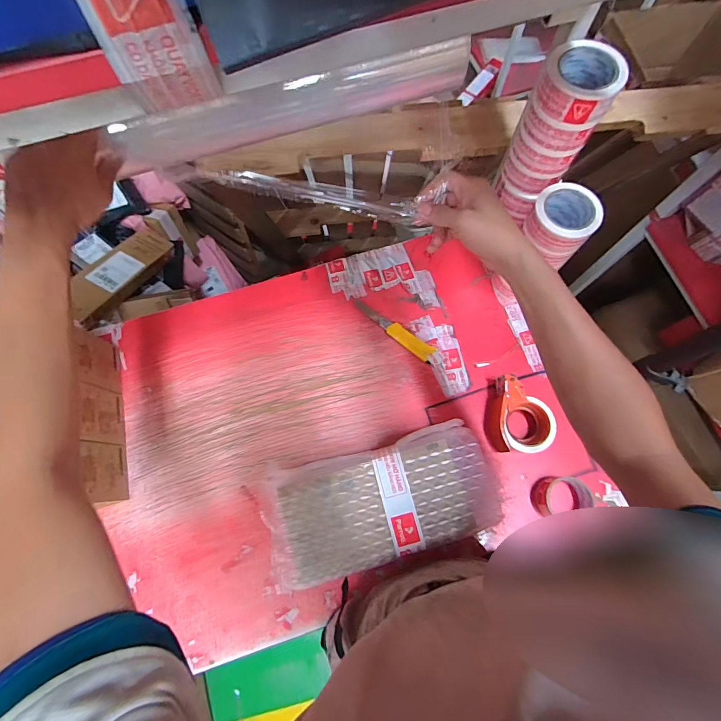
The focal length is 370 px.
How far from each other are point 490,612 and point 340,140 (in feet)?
2.579

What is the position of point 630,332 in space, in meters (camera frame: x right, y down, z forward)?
(0.847, -0.086, 1.152)

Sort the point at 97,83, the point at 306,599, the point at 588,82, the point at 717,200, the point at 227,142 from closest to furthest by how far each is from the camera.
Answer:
the point at 97,83, the point at 227,142, the point at 588,82, the point at 306,599, the point at 717,200

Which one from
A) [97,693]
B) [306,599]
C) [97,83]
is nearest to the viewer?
[97,693]

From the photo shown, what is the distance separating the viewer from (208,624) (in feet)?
2.167

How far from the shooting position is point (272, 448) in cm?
74.5

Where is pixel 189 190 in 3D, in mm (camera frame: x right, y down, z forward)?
(-647, -644, 1395)

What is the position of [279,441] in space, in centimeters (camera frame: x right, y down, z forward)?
(-16.5, 16.5, 74.7)

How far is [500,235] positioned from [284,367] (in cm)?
53.2

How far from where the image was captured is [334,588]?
66.9 centimetres

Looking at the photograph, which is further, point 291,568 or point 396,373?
point 396,373

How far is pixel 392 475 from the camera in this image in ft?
1.947

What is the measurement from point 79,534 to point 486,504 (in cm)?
53.9

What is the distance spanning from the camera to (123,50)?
195 millimetres

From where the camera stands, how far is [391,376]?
78.2cm

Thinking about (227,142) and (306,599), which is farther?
(306,599)

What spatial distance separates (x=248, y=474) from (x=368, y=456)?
271 millimetres

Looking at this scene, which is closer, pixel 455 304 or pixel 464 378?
pixel 464 378

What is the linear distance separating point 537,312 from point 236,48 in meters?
0.354

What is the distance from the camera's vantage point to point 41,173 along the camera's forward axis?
363 millimetres

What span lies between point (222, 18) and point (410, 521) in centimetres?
59.3

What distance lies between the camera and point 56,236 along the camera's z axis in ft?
1.148

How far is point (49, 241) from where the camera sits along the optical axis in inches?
13.50
